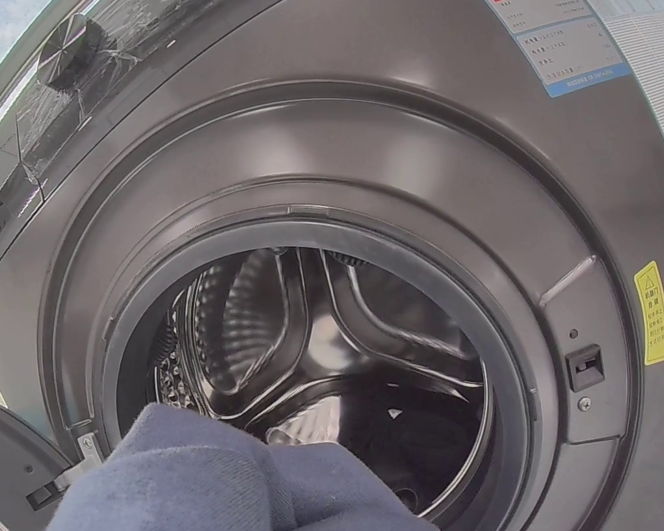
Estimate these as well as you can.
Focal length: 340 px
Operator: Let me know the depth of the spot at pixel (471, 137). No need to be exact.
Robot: 18 centimeters.
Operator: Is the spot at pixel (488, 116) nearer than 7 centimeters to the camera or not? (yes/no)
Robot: No.
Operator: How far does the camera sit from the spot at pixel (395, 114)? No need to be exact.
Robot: 18 centimeters.
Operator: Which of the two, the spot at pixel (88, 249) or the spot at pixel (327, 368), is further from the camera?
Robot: The spot at pixel (327, 368).
